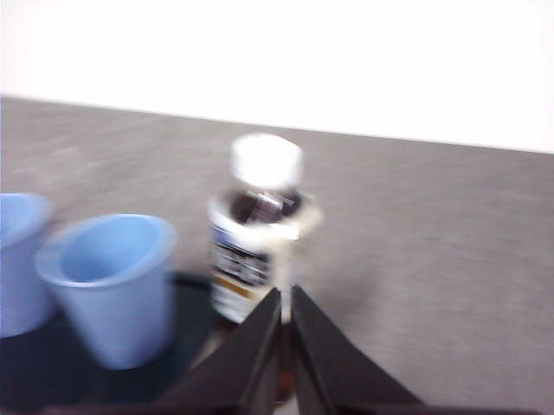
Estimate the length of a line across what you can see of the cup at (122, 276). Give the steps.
Real size ≈ 12.5 cm
Edges: (86, 221), (166, 344)
Size in the image = sqrt((166 - 86)^2 + (344 - 221)^2) = 147 px
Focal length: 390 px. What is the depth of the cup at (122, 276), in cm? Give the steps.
Distance = focal length * real size / size in the image = 390 * 12.5 / 147 = 33.2 cm
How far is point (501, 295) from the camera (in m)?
0.400
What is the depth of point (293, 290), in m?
0.118
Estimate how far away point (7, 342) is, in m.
0.340
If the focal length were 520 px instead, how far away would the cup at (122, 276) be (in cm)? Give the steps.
Distance = focal length * real size / size in the image = 520 * 12.5 / 147 = 44.2 cm
